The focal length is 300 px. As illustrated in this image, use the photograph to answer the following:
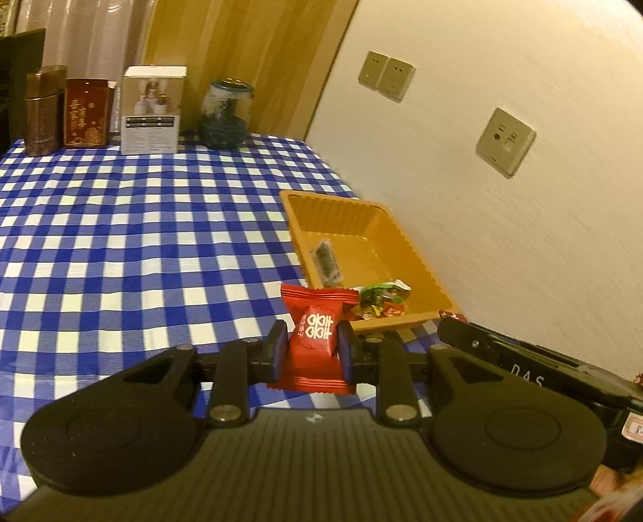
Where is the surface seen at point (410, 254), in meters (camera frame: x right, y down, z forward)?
(0.160, 0.002, 0.475)

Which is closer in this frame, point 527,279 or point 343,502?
point 343,502

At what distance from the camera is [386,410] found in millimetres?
61

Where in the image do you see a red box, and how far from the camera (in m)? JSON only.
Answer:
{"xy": [86, 112], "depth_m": 0.450}

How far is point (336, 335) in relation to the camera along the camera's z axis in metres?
0.137

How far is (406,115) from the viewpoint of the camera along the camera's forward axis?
21.66 inches

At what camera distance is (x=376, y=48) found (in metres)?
0.592

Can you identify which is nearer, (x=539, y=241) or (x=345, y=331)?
(x=345, y=331)

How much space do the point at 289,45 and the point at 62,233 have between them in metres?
0.680

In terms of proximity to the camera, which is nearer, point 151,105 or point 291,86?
point 151,105

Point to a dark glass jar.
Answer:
(225, 114)

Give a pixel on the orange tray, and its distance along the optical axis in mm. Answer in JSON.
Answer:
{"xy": [406, 249], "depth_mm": 486}

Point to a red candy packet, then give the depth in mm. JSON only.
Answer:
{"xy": [316, 341], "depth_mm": 134}

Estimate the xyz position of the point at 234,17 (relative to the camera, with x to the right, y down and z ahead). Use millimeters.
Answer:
(-187, -563, 534)

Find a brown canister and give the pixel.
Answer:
[41,110]

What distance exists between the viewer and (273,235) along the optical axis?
19.36 inches

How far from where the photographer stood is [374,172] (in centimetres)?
65.0

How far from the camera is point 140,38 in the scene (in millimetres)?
971

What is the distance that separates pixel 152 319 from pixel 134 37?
1438 mm

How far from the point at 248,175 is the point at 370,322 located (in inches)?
17.05

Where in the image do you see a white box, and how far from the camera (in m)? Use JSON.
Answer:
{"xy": [151, 110], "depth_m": 0.501}

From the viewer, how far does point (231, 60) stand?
24.18 inches

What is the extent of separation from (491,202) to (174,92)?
624 millimetres
